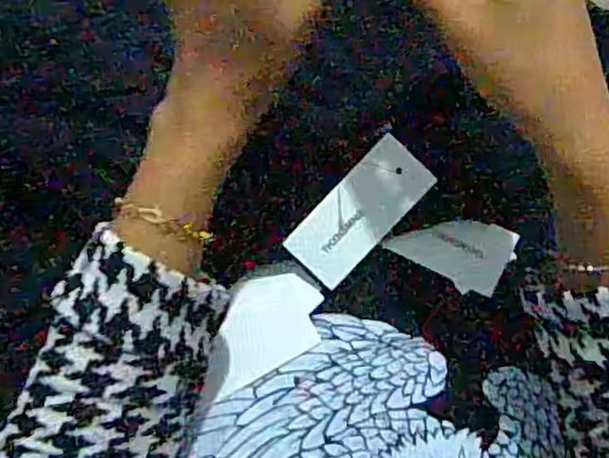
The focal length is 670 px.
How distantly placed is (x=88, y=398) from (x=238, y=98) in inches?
5.94

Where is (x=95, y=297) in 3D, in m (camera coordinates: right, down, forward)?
(-0.093, 0.030, 0.314)

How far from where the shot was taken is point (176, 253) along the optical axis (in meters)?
0.313

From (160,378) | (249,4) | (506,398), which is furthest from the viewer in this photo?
(506,398)

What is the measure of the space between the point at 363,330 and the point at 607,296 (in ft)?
0.506

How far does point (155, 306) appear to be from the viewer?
0.314m

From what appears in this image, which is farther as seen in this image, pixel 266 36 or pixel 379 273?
pixel 379 273

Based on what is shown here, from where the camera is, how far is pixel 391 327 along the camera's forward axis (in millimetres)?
395

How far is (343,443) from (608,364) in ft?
0.515

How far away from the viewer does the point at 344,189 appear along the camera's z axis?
15.30 inches

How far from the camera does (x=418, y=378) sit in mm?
390

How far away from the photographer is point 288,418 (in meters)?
0.387

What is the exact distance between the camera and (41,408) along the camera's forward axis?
0.316 metres

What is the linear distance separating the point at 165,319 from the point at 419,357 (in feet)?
0.507

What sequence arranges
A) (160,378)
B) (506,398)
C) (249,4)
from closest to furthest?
(249,4), (160,378), (506,398)

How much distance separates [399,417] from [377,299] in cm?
6.8

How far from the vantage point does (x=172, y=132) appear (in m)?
0.313

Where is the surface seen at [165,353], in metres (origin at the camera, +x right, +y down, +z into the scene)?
(-0.064, 0.057, 0.320)

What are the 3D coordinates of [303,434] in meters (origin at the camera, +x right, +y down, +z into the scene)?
(0.000, 0.115, 0.383)

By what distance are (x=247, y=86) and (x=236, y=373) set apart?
0.569 ft

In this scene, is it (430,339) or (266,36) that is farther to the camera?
(430,339)

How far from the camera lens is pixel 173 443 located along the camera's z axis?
0.344 metres

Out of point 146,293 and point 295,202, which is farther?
point 295,202
